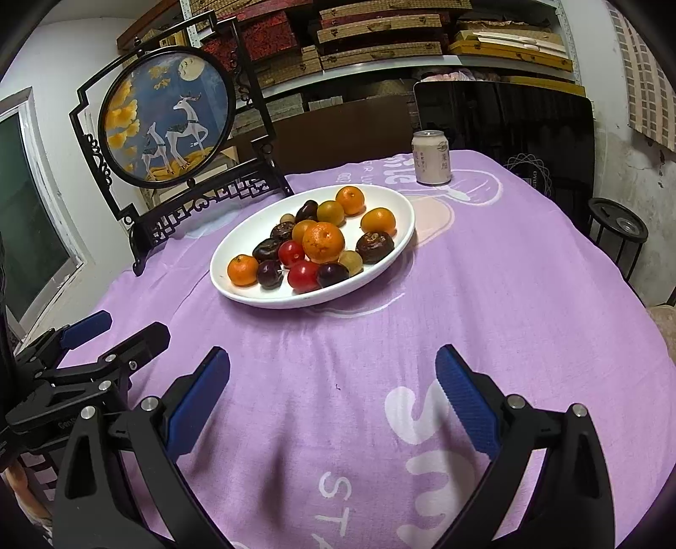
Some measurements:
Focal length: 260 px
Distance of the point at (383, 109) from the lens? Its depth is about 92.8 centimetres.
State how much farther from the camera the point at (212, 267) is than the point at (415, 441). It's 16.0 centimetres farther away.
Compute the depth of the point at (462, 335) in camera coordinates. 17.7 centimetres from the camera.
